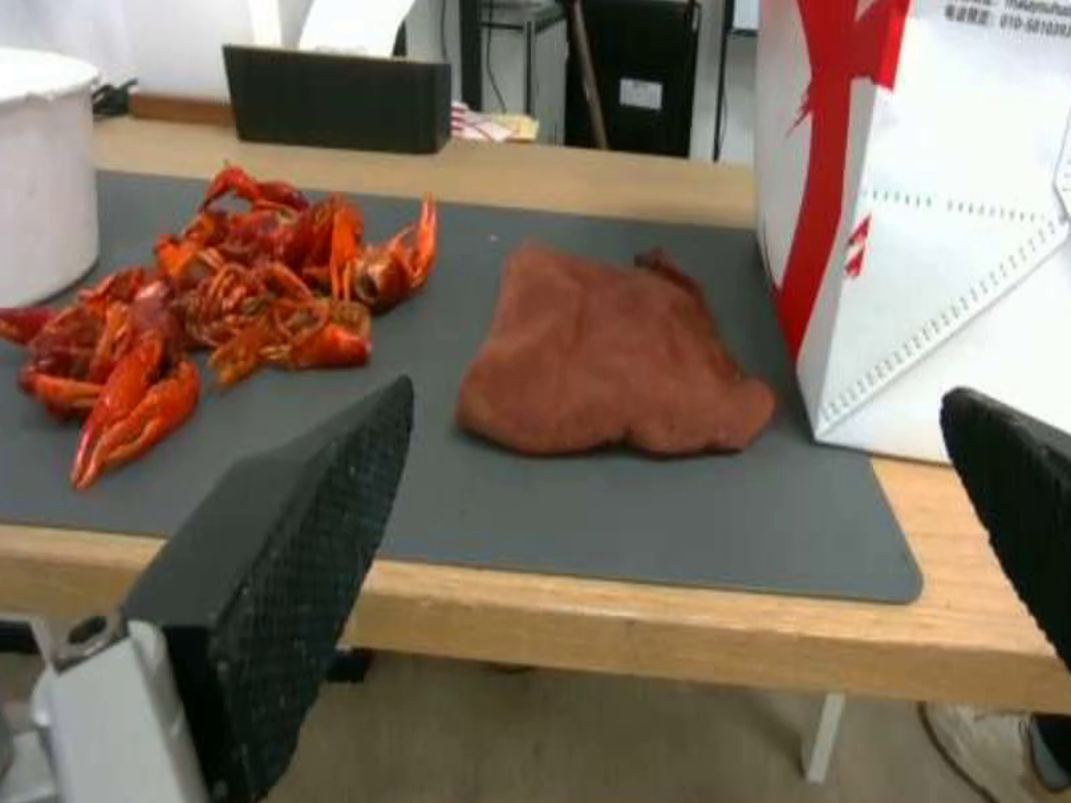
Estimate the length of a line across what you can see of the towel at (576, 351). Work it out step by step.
Actual size: about 14.9 cm
Endpoints: (480, 344), (739, 364)
Size in the image = sqrt((739 - 480)^2 + (364 - 344)^2) = 260 px
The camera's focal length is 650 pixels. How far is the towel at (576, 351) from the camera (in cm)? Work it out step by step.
Distance from the camera = focal length * actual size / size in the image = 650 * 14.9 / 260 = 37.2 cm
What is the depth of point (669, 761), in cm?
106.3
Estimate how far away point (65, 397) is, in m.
0.288
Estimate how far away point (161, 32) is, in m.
0.820
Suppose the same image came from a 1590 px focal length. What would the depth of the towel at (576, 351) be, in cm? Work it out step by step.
Distance from the camera = focal length * actual size / size in the image = 1590 * 14.9 / 260 = 91.1 cm
